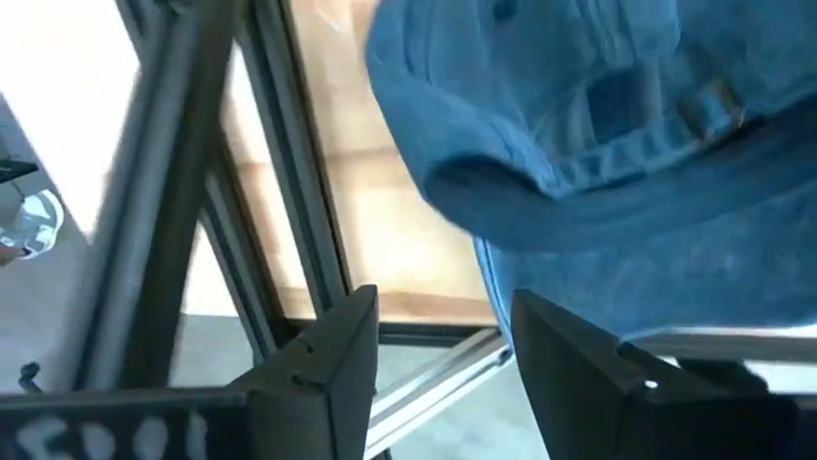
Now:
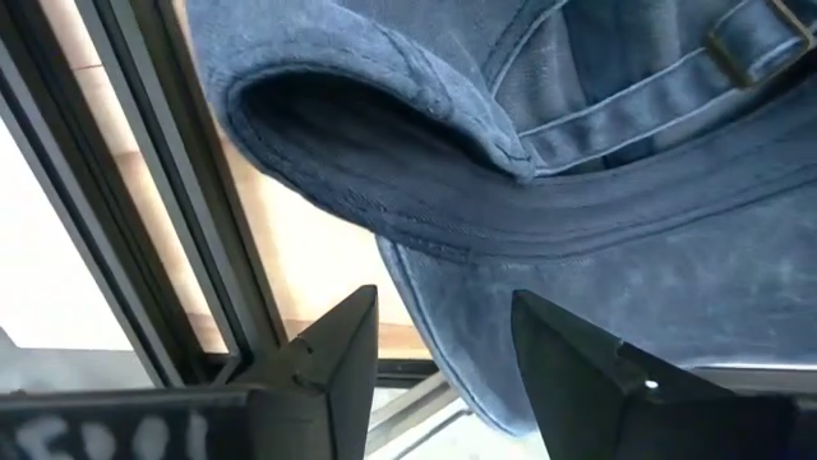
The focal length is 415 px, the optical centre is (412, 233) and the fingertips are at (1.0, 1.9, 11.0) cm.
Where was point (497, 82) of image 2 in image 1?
[537, 128]
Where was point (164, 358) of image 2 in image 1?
[262, 321]
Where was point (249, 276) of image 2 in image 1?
[334, 254]
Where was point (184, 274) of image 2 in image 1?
[280, 255]
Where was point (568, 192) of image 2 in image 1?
[585, 206]
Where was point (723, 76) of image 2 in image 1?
[689, 130]
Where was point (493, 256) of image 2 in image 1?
[535, 249]
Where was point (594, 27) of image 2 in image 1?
[606, 96]
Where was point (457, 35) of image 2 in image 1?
[516, 102]
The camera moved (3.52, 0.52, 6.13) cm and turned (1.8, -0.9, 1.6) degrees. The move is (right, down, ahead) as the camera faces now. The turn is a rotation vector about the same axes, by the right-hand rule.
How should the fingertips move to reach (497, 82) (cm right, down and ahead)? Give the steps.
In image 1: (537, 128)
Lens distortion: small
Corrected for the turn = (537, 128) rotated by (-1.8, 0.9, -1.6) degrees = (540, 138)
Parallax in y = 138 - 82 = 56 px
Pixels from centre = 138 - 233 = -95 px
Depth = (focal length * move down - pixels from centre * move ahead) / parallax = (415 * 0.52 - (-95) * 6.13) / 56 = (215.8 - (-582.35)) / 56 = 798.15 / 56 = 14.3 cm
Right of the camera = (x - centre x) * depth / focal length = (497 - 412) * 14.3 / 415 = 2.9 cm
Down from the camera = (y - centre y) * depth / focal length = (82 - 233) * 14.3 / 415 = -5.2 cm
Offset = (right, down, depth) - fingertips = (2.9, -5.2, 14.3) - (1.0, 1.9, 11.0) = (1.9, -7.1, 3.3) cm
Between the fingers? no
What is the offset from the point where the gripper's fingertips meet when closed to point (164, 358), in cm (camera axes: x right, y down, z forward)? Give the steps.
In image 1: (262, 321)
Lens distortion: small
Corrected for the turn = (262, 321) rotated by (-1.8, 0.9, -1.6) degrees = (271, 338)
Parallax in x = 271 - 164 = 107 px
Pixels from centre = 271 - 412 = -141 px
Depth = (focal length * move right - pixels from centre * move ahead) / parallax = (415 * 3.52 - (-141) * 6.13) / 107 = (1460.8 - (-864.33)) / 107 = 2325.13 / 107 = 21.7 cm
Right of the camera = (x - centre x) * depth / focal length = (164 - 412) * 21.7 / 415 = -13.0 cm
Down from the camera = (y - centre y) * depth / focal length = (358 - 233) * 21.7 / 415 = 6.5 cm
Offset = (right, down, depth) - fingertips = (-13.0, 6.5, 21.7) - (1.0, 1.9, 11.0) = (-14.0, 4.6, 10.7) cm
Between the fingers? no
